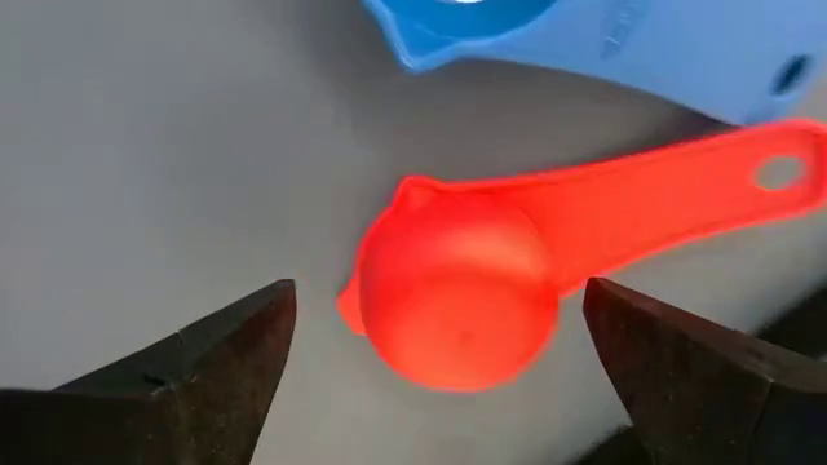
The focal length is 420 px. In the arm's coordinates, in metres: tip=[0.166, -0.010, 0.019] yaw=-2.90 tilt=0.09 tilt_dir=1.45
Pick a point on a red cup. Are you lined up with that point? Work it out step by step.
Red cup: pixel (458, 304)
Where the gripper would land: (452, 292)
Gap right in the image ≈ 0.001 m
Gap up in the image ≈ -0.004 m
Image right, in the arm's axes = (cos(yaw), sin(yaw)) = (cos(-2.90), sin(-2.90)) = (-0.971, -0.239)
Image up, in the arm's axes = (-sin(yaw), cos(yaw)) = (0.239, -0.971)
Move = gap right × image right + gap up × image up = 0.001 × (-0.971, -0.239) + (-0.004) × (0.239, -0.971) = (-0.002, 0.004) m
Goal = tip + move = (0.166, -0.010) + (-0.002, 0.004) = (0.164, -0.006) m
Length of the move = √((-0.002)² + 0.004²) = 0.004 m
Lined up (within 0.02 m)? 0.004 < 0.02, so yes
